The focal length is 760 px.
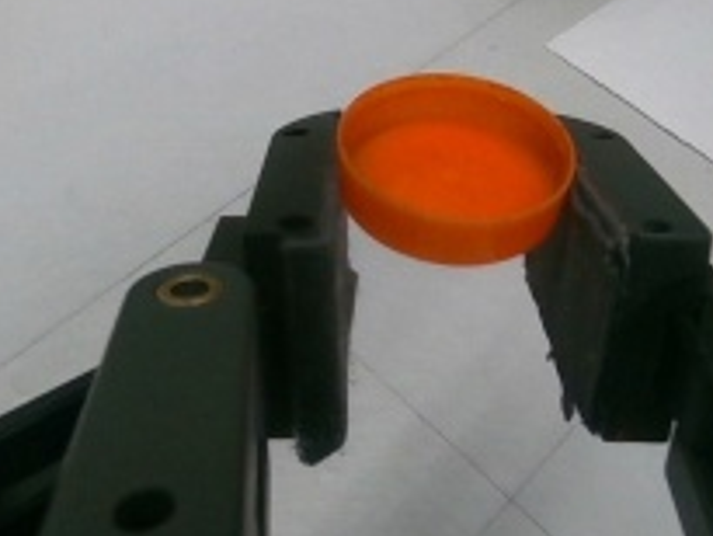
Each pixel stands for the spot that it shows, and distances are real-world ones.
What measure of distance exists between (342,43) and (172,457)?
0.568ft

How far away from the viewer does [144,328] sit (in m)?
0.070

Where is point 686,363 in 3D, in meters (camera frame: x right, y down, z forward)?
(0.035, 0.010, 0.078)

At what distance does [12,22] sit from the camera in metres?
0.214

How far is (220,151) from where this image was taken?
0.188m

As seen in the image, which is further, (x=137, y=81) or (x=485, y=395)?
(x=137, y=81)

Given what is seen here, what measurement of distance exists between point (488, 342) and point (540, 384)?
0.045 feet

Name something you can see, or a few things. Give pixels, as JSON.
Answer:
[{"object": "shallow orange cap", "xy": [453, 165]}]

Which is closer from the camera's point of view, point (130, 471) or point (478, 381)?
point (130, 471)

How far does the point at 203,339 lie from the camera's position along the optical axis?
0.068 meters

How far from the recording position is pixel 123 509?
0.051m

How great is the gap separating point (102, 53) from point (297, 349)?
156mm

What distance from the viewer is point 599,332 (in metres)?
0.082

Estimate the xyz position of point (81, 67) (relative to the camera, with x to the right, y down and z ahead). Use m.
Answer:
(-0.074, -0.054, 0.204)

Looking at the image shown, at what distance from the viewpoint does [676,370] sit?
0.081m

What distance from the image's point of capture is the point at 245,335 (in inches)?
2.70

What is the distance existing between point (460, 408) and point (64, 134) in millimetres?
119

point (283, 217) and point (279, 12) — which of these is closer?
point (283, 217)
